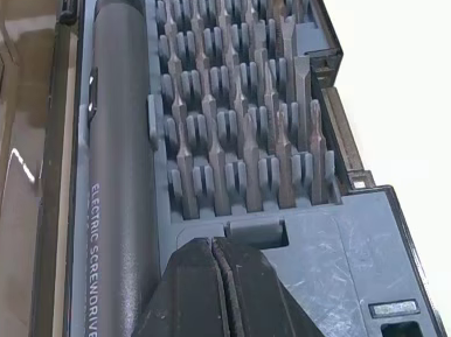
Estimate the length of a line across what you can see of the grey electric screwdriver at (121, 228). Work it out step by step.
True span ≈ 1.5 cm
Edge pixels: (91, 228), (155, 230)
Span in pixels = sqrt((155 - 91)^2 + (230 - 228)^2) = 64 px
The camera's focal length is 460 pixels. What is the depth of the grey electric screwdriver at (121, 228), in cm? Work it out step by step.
Distance = focal length * true span / span in pixels = 460 * 1.5 / 64 = 10.8 cm
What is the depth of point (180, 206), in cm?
11.3
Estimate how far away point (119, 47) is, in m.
0.128
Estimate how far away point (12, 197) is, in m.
0.141
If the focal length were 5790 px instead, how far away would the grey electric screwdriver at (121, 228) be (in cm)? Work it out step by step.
Distance = focal length * true span / span in pixels = 5790 * 1.5 / 64 = 135.7 cm
